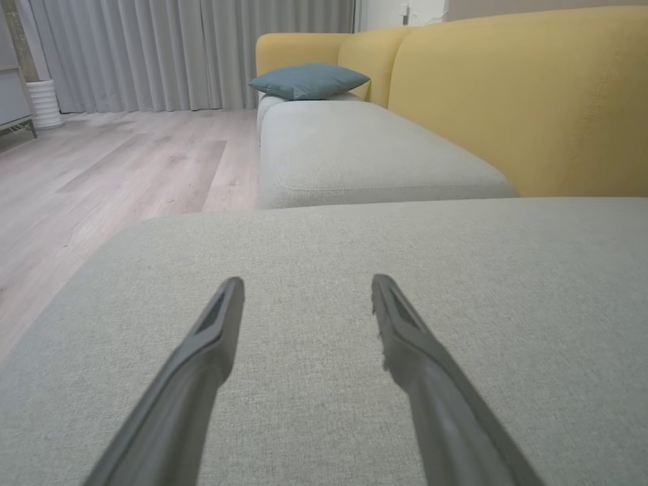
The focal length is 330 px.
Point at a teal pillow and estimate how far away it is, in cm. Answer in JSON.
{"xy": [310, 82], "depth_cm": 160.1}
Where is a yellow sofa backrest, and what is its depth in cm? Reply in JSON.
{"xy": [568, 92], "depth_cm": 62.5}
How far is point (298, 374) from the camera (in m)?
0.24
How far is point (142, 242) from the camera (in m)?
0.42
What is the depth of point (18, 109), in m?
2.25
